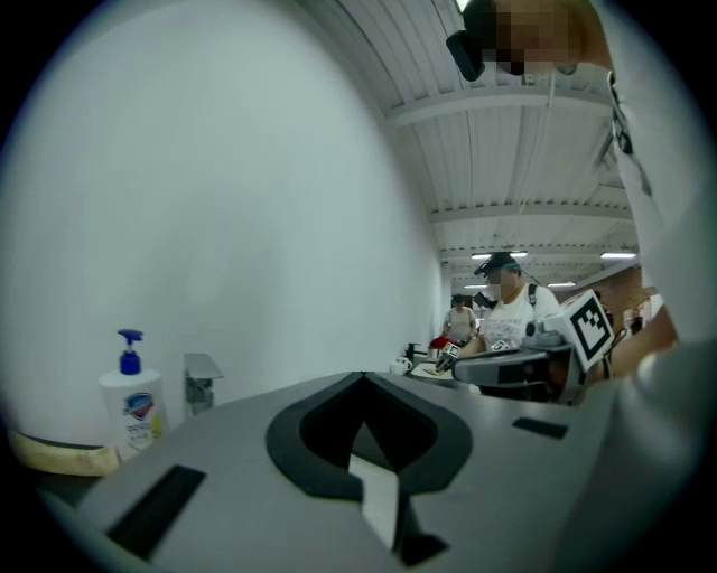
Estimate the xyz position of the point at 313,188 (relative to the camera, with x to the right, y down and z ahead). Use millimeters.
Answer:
(-143, -299, 465)

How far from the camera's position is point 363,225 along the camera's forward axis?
721 mm

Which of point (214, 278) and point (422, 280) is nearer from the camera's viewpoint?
point (214, 278)

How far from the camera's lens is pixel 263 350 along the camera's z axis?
1.092 feet

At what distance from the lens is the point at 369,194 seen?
2.543 ft

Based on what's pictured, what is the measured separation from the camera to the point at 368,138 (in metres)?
0.80

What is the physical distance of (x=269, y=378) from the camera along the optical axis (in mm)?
336

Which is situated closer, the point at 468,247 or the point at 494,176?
the point at 494,176

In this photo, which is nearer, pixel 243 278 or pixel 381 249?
pixel 243 278

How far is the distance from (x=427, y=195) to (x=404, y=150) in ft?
2.63

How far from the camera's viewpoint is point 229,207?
0.27 m

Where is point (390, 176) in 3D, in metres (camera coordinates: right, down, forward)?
(0.216, -0.781, 1.065)

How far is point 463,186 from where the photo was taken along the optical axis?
6.067 ft

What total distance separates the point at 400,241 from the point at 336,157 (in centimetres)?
73.4

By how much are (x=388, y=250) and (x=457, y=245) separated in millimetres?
3128

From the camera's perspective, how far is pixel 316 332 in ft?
1.55

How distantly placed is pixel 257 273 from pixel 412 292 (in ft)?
4.17
